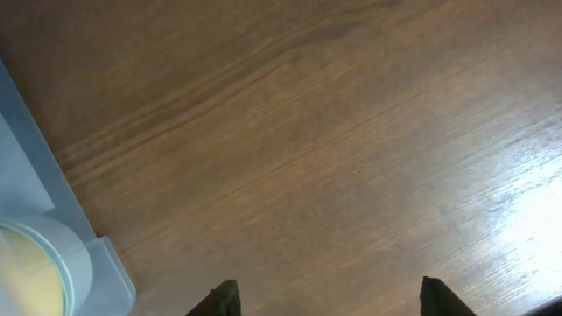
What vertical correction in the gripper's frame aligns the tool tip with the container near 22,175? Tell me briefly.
You'd move 3.0 inches down.
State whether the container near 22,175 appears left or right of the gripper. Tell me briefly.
Confirmed: left.
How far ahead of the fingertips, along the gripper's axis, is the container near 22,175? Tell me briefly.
Looks like 8.7 inches.
